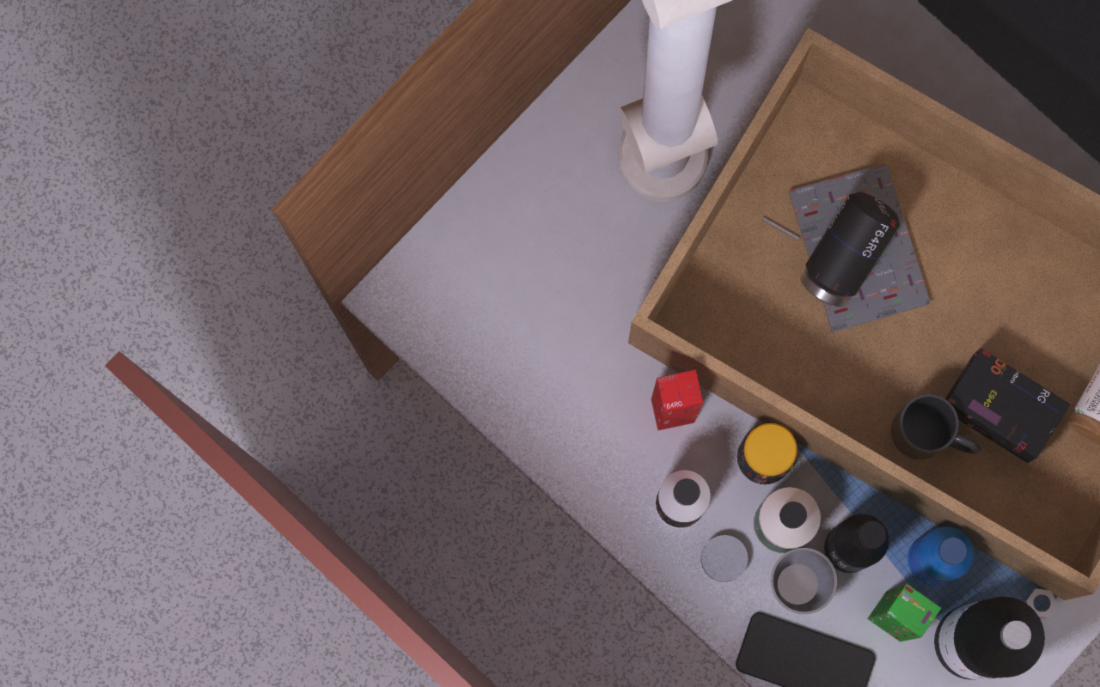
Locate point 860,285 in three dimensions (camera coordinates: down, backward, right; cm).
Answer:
(-6.8, -303.5, 36.6)

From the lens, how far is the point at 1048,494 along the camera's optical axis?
3061mm

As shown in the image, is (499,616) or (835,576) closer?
(835,576)

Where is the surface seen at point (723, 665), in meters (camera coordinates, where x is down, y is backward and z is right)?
(0.467, -3.740, 0.251)

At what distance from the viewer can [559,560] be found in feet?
12.346

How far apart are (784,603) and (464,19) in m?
0.824

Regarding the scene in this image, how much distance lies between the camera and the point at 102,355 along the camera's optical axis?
3.810 metres

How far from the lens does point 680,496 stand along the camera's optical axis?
9.478 feet

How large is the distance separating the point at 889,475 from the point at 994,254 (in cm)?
35.5

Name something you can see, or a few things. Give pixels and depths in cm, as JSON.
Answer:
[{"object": "cylinder", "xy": [724, 558], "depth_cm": 303.1}, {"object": "mug", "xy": [929, 428], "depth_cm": 306.9}]

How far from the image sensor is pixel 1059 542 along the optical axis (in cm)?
305.3

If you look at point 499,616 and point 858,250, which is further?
point 499,616

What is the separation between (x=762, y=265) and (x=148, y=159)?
3.780 ft

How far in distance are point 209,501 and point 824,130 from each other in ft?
3.826

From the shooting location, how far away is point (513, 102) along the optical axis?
3.037 metres

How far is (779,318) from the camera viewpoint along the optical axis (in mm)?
3093

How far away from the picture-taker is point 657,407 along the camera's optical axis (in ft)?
9.773
